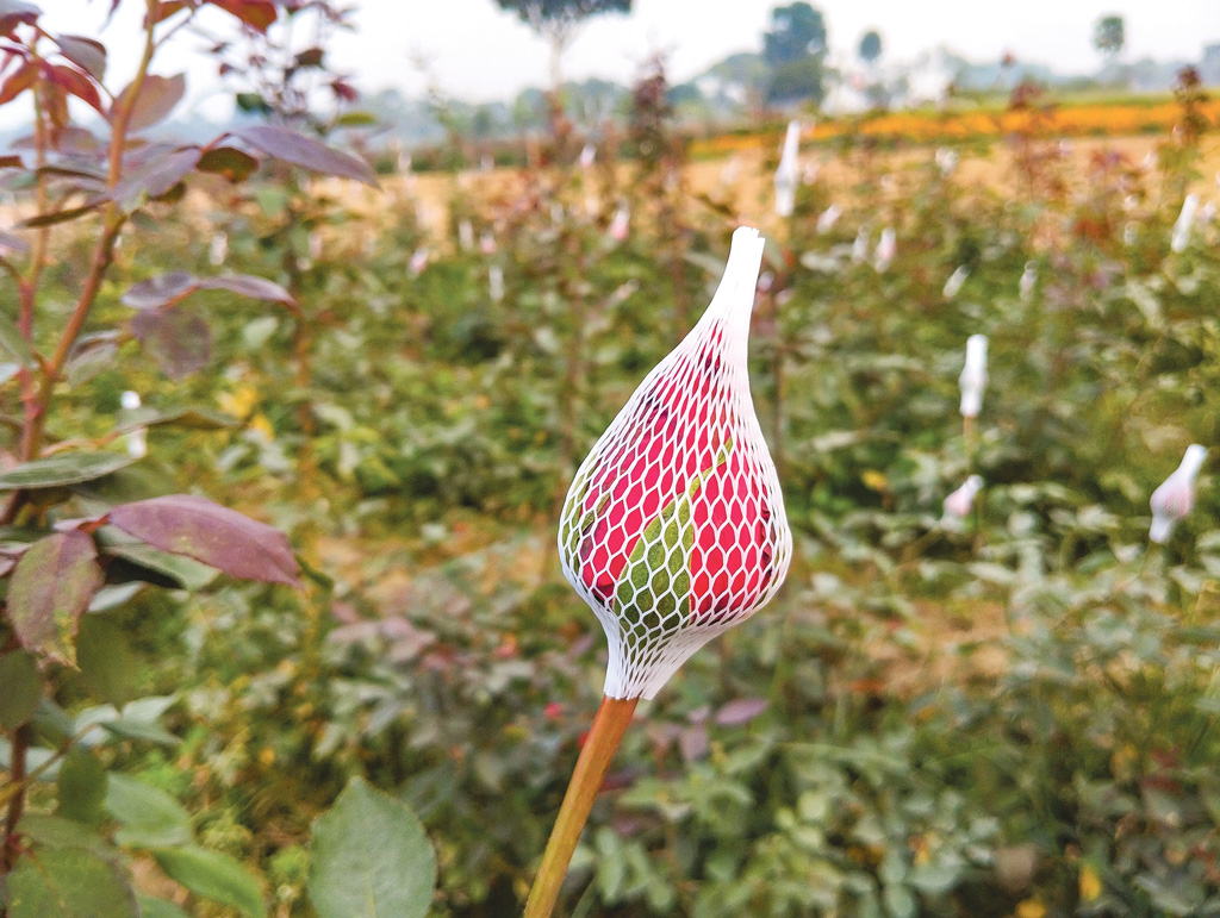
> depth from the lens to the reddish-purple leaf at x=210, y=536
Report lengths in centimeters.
Maybe 26.5 cm.
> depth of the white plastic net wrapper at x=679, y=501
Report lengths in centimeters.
Maybe 19.2 cm.
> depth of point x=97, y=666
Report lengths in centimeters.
Maybe 31.0 cm.
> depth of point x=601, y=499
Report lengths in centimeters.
Maybe 19.6 cm.
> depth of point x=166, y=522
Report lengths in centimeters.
Maybe 26.3 cm.
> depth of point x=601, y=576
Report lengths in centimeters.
Maybe 19.3 cm.
